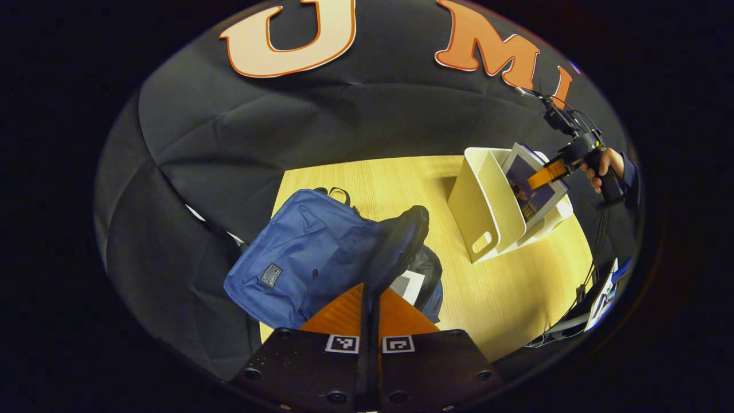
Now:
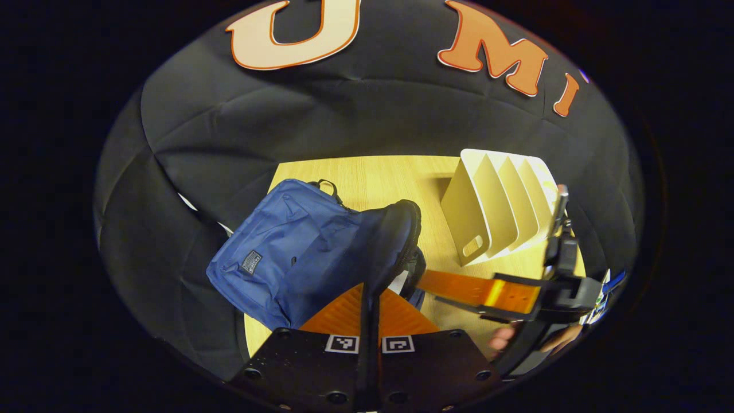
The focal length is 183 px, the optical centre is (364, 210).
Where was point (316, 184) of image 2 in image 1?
[325, 191]
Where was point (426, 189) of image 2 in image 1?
[432, 189]
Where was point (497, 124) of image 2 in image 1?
[497, 121]
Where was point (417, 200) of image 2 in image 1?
[425, 201]
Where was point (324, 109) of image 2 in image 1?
[327, 115]
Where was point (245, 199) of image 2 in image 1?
[252, 208]
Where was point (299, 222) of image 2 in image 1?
[317, 234]
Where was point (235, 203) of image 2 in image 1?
[244, 212]
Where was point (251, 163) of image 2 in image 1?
[257, 171]
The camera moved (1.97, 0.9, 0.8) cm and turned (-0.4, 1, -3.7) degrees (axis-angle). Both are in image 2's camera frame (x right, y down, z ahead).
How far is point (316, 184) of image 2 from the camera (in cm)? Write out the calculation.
Match in image 1: (325, 191)
Lens distortion: small
Corrected for the turn = (325, 191) rotated by (0.4, -1, 3.7) degrees = (323, 187)
Shift in x = 323 - 316 = 7 px, too small to triangulate
Depth by eye ≈ 52.5 cm
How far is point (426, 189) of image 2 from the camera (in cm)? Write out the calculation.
Match in image 1: (432, 189)
Lens distortion: small
Corrected for the turn = (432, 189) rotated by (0.4, -1, 3.7) degrees = (430, 192)
Shift in x = 430 - 426 = 4 px, too small to triangulate
Depth by eye ≈ 53.6 cm
